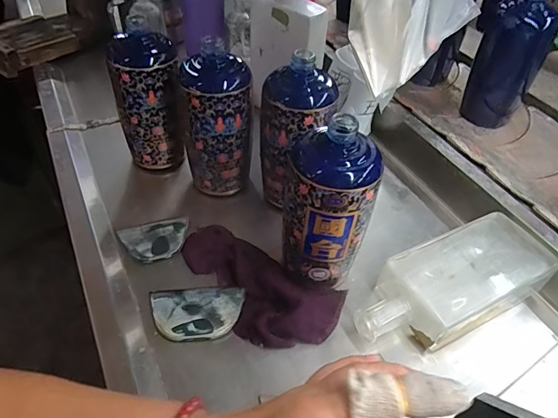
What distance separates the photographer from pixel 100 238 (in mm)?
676

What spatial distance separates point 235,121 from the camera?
0.470 meters

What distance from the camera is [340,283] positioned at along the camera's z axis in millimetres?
462

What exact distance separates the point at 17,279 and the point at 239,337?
1.067 m

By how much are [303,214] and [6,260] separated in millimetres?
1162

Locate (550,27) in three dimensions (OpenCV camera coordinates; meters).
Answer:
(0.347, -0.232, 0.543)

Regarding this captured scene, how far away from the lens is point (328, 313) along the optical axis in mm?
433

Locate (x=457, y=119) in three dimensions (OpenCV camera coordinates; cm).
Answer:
(27.1, -13.6, 64.7)

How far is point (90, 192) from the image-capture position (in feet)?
2.187

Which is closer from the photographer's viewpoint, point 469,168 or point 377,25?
point 377,25

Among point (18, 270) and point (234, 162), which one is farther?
point (18, 270)

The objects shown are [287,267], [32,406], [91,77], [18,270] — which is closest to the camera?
[32,406]

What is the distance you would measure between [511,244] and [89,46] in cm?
76.5

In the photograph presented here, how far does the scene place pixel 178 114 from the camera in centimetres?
52.3

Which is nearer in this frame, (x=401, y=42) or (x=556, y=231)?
(x=401, y=42)

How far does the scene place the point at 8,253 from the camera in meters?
1.219

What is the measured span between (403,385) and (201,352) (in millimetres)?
227

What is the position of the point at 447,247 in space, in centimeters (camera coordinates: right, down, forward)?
(17.7, 4.1, 44.9)

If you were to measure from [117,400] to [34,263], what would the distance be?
1.102 meters

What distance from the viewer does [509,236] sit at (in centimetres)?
47.0

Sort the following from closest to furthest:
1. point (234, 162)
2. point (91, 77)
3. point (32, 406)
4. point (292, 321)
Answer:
1. point (32, 406)
2. point (292, 321)
3. point (234, 162)
4. point (91, 77)

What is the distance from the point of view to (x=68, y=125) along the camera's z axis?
625 mm

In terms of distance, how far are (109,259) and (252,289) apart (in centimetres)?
33.3
